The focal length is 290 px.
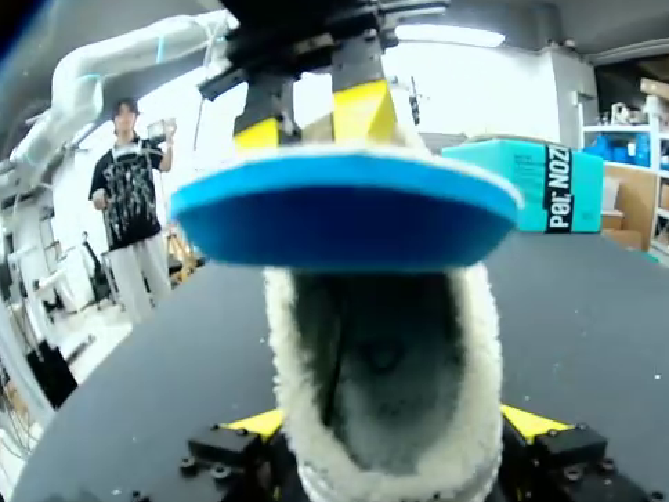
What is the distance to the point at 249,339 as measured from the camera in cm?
20.5

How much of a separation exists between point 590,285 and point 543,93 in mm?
4046

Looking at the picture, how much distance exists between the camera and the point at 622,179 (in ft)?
4.431

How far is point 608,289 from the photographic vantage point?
7.12 inches

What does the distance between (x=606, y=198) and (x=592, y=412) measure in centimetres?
216.8

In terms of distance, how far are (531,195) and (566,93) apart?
153.46 inches

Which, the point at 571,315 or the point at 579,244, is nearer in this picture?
the point at 571,315

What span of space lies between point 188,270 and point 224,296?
291.6 centimetres

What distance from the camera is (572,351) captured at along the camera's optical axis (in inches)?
4.80

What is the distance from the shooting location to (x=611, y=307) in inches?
5.99

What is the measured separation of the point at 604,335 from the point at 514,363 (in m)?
0.082

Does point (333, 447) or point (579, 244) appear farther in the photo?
point (579, 244)

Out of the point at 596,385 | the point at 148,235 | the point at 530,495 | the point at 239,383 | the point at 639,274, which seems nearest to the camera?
the point at 530,495

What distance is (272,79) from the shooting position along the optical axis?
12.4cm

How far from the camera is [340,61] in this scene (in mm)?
108

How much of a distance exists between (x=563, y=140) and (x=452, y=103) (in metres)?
1.520

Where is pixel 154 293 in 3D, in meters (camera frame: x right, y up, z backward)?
(-1.199, -0.214, -1.624)

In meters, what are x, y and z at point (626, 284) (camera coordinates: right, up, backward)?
(0.295, -0.018, -0.182)

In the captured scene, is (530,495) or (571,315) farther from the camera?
(571,315)

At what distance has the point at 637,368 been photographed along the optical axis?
0.087m

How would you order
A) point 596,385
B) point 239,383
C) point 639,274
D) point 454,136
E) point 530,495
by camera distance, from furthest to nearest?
point 454,136 > point 639,274 > point 239,383 > point 596,385 > point 530,495

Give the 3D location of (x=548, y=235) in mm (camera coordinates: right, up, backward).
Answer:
(328, 38, -365)

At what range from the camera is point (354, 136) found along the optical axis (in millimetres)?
89
